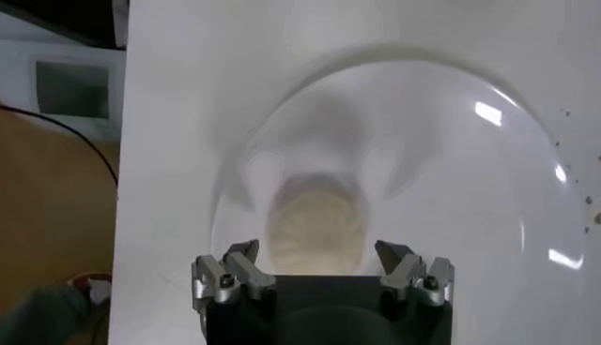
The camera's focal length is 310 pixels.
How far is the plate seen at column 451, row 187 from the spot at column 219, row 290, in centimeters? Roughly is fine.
22
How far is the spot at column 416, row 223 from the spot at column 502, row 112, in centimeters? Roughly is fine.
12
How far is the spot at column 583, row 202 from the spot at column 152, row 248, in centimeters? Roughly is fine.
40
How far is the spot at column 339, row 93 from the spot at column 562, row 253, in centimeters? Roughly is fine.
26
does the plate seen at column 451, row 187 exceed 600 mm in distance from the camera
no
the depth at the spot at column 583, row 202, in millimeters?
292
